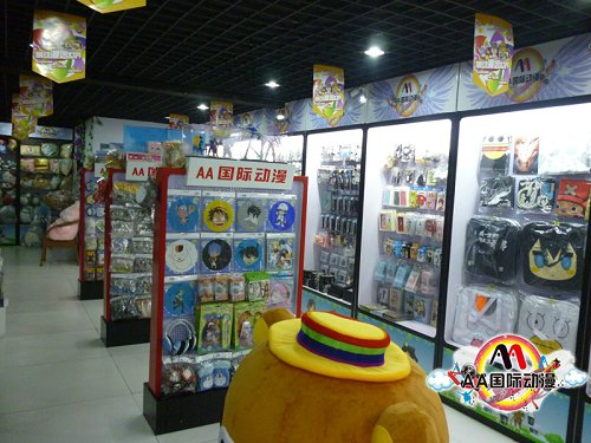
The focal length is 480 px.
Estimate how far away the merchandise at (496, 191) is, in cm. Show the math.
Edges: (479, 191), (514, 191)
Real span ≈ 24.1 cm
Apparent span = 514 − 479 = 35 px
Depth = focal length × real span ÷ apparent span = 480 × 24.1 ÷ 35 = 330.5 cm
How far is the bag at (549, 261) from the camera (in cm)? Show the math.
Edges: (553, 222), (553, 290)
Real span ≈ 41.1 cm
Apparent span = 290 − 222 = 68 px
Depth = focal length × real span ÷ apparent span = 480 × 41.1 ÷ 68 = 290.1 cm
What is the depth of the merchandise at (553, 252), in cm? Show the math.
Edges: (553, 222), (553, 290)
Real span ≈ 40.9 cm
Apparent span = 290 − 222 = 68 px
Depth = focal length × real span ÷ apparent span = 480 × 40.9 ÷ 68 = 288.7 cm
